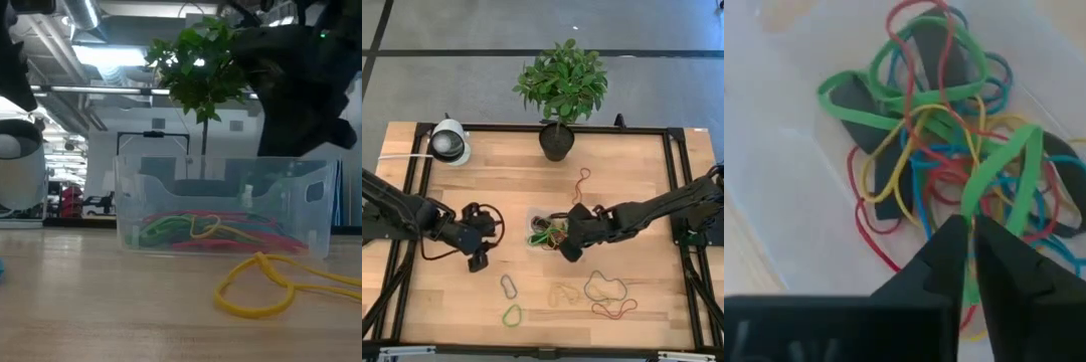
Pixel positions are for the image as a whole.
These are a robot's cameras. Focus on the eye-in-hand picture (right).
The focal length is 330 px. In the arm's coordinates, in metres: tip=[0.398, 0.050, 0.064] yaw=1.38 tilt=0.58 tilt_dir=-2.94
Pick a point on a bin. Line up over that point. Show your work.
Bin: at (748, 151)
Going straight down, the gripper lands at: (991, 237)
Gap right in the image ≈ -0.160 m
Gap up in the image ≈ 0.057 m
Image right, in the arm's axes = (cos(yaw), sin(yaw)) = (cos(1.38), sin(1.38)) = (0.190, 0.982)
Image up, in the arm's axes = (-sin(yaw), cos(yaw)) = (-0.982, 0.190)
Move = gap right × image right + gap up × image up = -0.160 × (0.190, 0.982) + 0.057 × (-0.982, 0.190) = (-0.086, -0.146) m
New position = tip + move = (0.398, 0.050) + (-0.086, -0.146) = (0.312, -0.096) m
Length of the move = √((-0.086)² + (-0.146)²) = 0.169 m
Already lined up (within 0.02 m)? 0.169 ≥ 0.02, so no
